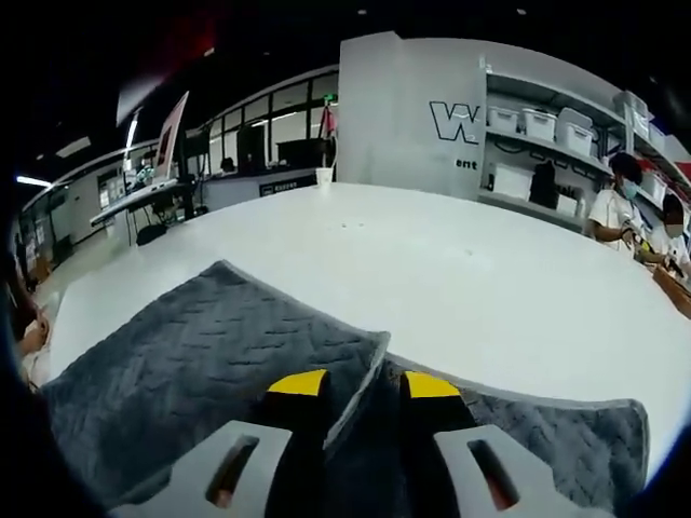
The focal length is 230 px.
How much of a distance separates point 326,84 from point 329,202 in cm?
350.7

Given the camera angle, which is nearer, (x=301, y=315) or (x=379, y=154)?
(x=301, y=315)

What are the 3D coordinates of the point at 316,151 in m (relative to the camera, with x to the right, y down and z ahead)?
(-0.504, -1.417, 2.438)

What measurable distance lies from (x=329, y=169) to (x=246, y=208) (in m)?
0.399

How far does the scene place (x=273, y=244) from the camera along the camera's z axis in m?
0.342

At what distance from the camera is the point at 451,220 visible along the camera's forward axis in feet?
1.618

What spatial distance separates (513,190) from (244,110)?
16.921 ft

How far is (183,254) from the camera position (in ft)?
1.025

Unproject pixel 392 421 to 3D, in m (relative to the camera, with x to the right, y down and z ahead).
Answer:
(0.019, 0.086, 0.108)

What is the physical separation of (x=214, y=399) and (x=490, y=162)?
8.342 ft

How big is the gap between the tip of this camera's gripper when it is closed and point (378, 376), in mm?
15

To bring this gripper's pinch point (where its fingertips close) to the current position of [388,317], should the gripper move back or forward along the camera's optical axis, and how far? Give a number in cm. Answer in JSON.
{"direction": "forward", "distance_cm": 6.8}

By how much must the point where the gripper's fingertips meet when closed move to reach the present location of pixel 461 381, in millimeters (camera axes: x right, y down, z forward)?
(58, 21, 3)

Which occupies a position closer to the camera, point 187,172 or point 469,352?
point 469,352

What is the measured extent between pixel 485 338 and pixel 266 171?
2.520m

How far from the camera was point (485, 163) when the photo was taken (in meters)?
1.838

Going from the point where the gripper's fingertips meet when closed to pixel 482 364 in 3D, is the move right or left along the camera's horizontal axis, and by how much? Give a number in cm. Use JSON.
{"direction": "right", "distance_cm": 8.2}

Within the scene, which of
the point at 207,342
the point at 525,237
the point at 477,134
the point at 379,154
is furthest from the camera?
the point at 379,154

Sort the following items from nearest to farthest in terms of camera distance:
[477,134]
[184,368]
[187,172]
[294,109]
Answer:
[184,368], [187,172], [477,134], [294,109]

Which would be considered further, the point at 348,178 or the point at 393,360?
the point at 348,178

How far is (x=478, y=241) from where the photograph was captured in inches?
14.90

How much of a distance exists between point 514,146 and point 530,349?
8.139 feet

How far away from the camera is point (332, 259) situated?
296 mm

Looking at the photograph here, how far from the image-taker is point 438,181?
7.365 ft

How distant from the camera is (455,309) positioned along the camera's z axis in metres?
0.205

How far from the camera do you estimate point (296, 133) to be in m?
3.362

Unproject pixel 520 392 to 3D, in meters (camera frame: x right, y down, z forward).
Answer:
(0.115, 0.087, 0.114)
